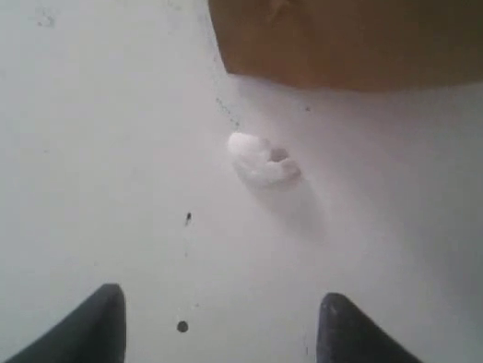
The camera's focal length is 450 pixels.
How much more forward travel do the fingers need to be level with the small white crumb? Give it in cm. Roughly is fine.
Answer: roughly 7cm
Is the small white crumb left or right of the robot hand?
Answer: right
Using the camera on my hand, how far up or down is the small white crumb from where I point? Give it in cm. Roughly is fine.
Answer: 2cm up
